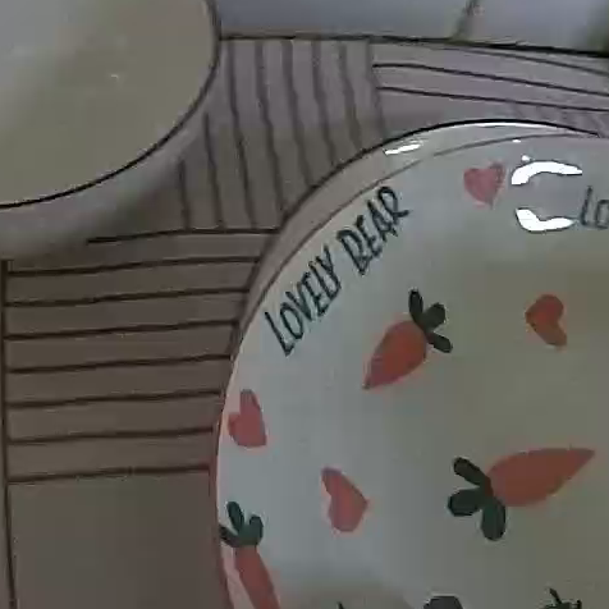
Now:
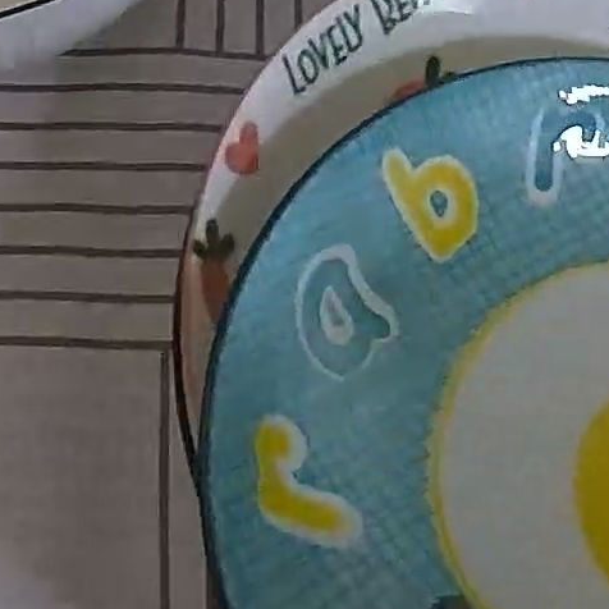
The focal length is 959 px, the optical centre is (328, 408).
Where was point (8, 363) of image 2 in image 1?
[84, 493]
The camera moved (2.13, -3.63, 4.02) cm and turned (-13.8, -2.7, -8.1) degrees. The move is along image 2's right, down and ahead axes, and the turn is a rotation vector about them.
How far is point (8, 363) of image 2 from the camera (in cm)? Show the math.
In image 1: (84, 493)
Lens distortion: too large to triangulate
Depth ~ 21.1 cm
